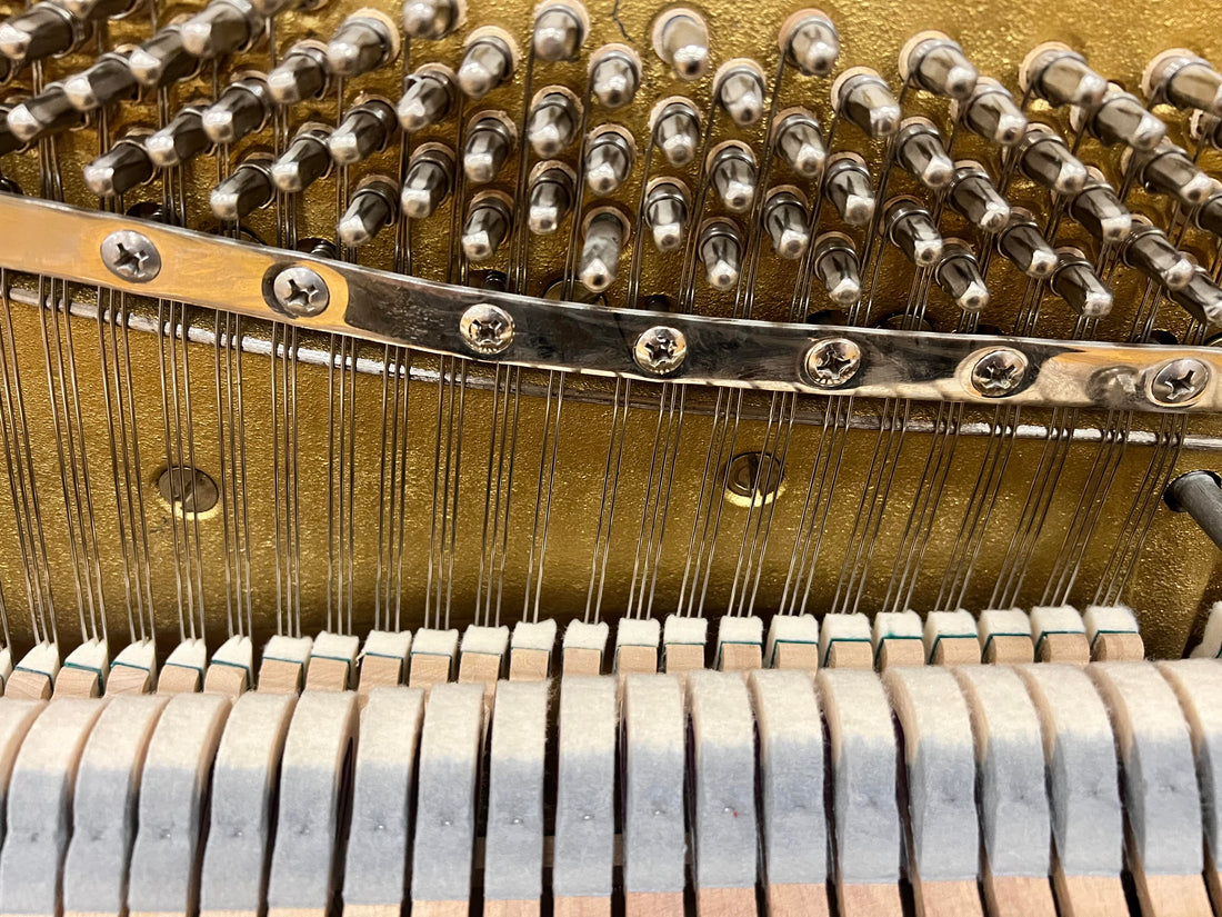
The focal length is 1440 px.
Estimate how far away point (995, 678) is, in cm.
36.4
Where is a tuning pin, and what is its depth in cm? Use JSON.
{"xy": [1120, 121], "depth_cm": 32.4}
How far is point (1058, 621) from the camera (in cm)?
39.9
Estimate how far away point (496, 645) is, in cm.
39.0
